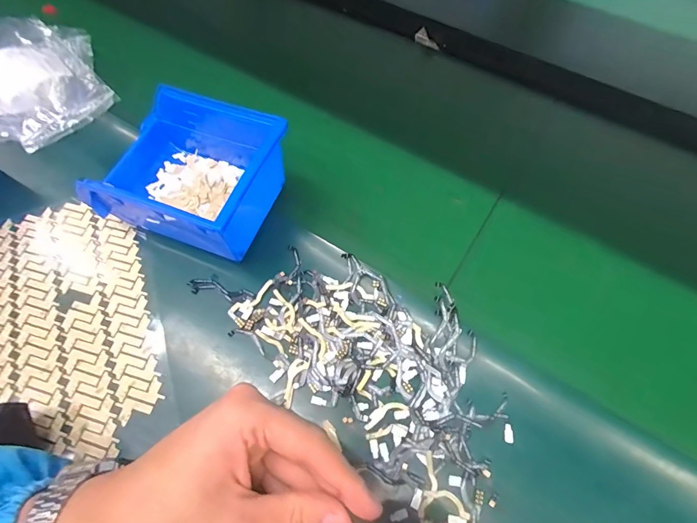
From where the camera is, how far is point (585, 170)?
0.51m

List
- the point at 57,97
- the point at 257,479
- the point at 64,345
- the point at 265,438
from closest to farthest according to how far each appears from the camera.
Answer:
the point at 265,438 → the point at 257,479 → the point at 64,345 → the point at 57,97

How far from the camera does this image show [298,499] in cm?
19.5

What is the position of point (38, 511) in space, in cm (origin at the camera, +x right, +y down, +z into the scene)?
(-15.1, 12.1, 18.8)

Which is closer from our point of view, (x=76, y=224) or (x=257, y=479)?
(x=257, y=479)

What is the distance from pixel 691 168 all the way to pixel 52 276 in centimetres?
66.5

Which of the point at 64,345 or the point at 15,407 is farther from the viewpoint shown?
the point at 64,345

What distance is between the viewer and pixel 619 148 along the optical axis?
1.590 ft

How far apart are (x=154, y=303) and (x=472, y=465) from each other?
0.26m

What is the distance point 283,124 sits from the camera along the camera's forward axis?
0.29 m

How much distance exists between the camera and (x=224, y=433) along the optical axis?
0.19 m

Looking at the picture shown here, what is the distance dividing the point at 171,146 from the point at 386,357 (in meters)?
0.27

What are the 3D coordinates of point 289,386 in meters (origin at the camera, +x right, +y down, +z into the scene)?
(-0.042, 0.089, 0.277)

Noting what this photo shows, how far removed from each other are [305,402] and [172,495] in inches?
4.22

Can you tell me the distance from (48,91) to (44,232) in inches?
6.88

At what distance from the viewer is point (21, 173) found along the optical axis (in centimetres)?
37.8

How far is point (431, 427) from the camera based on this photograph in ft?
0.86

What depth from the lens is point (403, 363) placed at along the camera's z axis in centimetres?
28.2

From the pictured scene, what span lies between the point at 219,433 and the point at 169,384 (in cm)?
11.8

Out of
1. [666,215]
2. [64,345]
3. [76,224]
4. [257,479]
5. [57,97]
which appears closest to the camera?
[257,479]

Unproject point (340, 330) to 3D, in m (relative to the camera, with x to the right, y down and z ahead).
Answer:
(-0.006, 0.052, 0.292)

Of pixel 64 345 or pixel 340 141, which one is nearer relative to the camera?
pixel 64 345

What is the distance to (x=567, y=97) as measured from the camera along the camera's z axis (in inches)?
18.97
